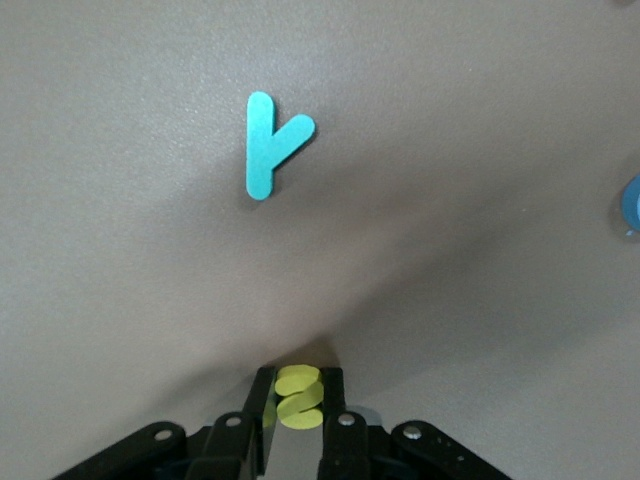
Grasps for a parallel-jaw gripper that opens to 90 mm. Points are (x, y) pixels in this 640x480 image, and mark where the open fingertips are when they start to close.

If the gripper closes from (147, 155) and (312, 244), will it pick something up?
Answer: No

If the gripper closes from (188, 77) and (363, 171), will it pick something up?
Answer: Yes

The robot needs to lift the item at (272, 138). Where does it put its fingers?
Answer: [[187, 61], [351, 194]]

